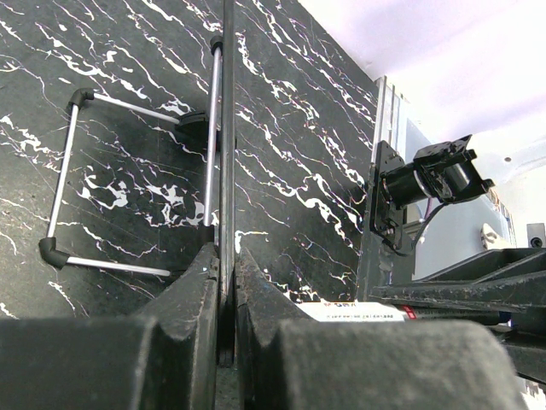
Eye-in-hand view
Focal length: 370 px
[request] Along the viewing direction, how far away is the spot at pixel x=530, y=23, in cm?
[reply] About 66.8 cm.
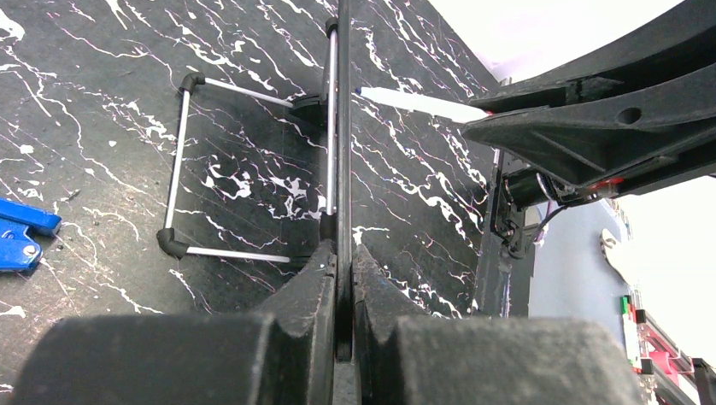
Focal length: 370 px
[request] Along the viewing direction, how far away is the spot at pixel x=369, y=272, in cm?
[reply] About 10.5 cm.
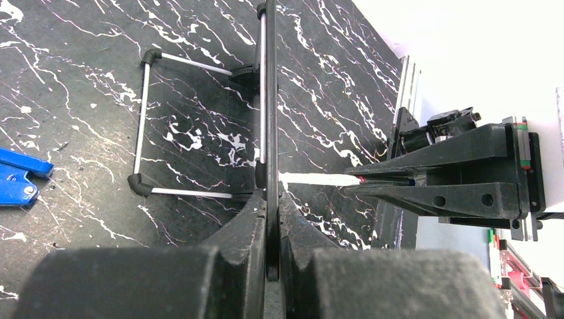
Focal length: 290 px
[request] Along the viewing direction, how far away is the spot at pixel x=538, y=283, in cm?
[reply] About 79.4 cm.
